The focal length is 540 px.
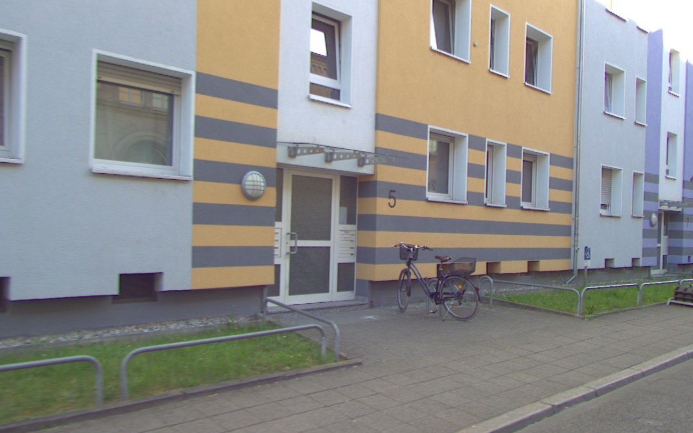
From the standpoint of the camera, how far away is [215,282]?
7251 millimetres

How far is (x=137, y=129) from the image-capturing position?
712 cm

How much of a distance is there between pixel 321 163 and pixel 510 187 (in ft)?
17.8

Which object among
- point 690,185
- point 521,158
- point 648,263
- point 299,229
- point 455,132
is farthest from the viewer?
point 690,185

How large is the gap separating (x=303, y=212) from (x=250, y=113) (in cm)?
190

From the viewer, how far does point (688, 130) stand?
739 inches

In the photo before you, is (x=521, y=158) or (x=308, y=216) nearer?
(x=308, y=216)

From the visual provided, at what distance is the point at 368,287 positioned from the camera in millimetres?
9429

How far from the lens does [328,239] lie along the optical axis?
9.18 meters

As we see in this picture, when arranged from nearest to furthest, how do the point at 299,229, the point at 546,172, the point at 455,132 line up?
the point at 299,229 < the point at 455,132 < the point at 546,172

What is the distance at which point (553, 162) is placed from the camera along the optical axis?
44.0ft

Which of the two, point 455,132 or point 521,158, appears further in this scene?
point 521,158

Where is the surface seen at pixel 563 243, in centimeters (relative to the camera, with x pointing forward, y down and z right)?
(1371, 66, 545)

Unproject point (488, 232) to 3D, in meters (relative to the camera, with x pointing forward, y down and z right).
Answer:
(11.55, 0.33, 3.01)

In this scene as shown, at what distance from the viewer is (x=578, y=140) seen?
46.5 ft

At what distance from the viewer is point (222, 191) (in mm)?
7339

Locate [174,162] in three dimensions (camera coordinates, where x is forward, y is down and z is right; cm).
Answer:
(721, -70, -231)

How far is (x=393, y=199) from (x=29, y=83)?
5.80 meters

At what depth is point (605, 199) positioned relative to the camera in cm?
1576

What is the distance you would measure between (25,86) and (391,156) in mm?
5113

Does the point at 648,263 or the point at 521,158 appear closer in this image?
the point at 521,158

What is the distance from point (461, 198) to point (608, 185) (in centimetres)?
709

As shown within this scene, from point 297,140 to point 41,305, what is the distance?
4058 mm
